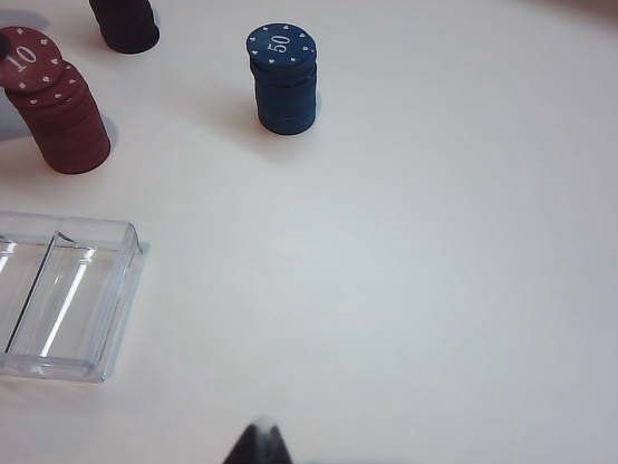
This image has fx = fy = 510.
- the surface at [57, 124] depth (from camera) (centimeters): 27.8
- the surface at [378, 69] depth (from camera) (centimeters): 37.5
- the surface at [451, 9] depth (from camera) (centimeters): 42.0
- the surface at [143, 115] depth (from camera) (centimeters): 33.9
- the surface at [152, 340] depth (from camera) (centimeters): 25.3
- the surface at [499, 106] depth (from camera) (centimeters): 35.7
